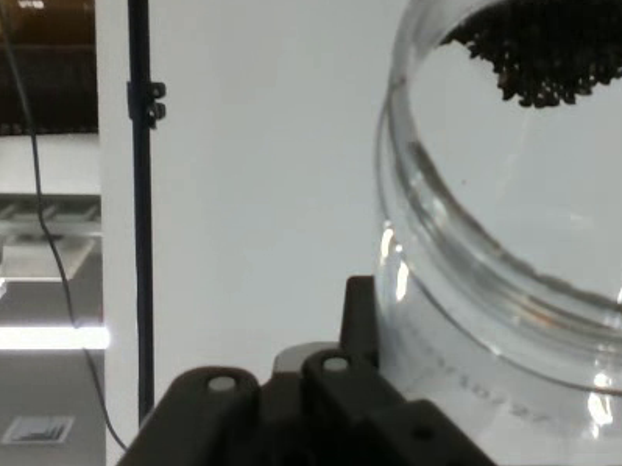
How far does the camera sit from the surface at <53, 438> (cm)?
314.8 cm

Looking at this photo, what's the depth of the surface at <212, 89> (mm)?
1002 mm

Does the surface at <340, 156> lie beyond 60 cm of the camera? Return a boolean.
True

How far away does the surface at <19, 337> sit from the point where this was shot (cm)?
341.5 cm

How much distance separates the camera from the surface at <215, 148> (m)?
1.024 m

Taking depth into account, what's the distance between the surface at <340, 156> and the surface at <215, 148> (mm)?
135 mm

